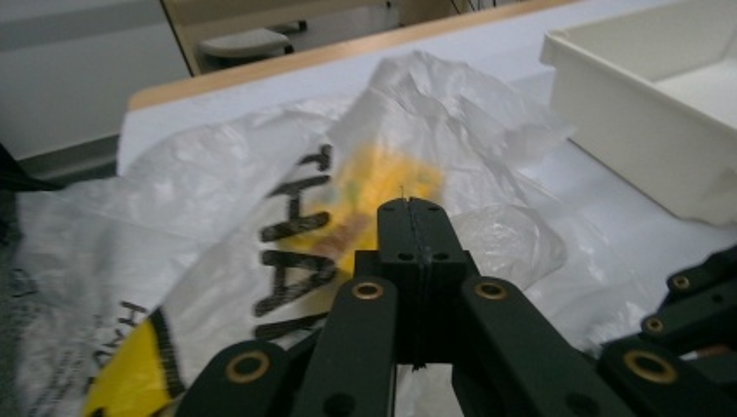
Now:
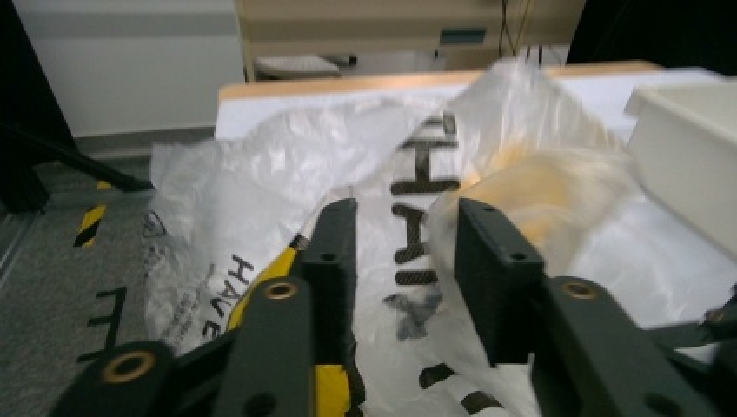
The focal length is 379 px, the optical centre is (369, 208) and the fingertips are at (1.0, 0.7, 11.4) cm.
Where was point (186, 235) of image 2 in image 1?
[62, 289]
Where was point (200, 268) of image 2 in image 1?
[84, 321]
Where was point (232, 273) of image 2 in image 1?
[122, 320]
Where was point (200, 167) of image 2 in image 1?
[69, 215]
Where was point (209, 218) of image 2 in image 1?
[87, 266]
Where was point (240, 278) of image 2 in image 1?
[132, 324]
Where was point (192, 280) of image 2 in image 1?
[76, 335]
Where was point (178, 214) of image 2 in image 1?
[49, 268]
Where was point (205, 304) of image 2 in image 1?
[89, 359]
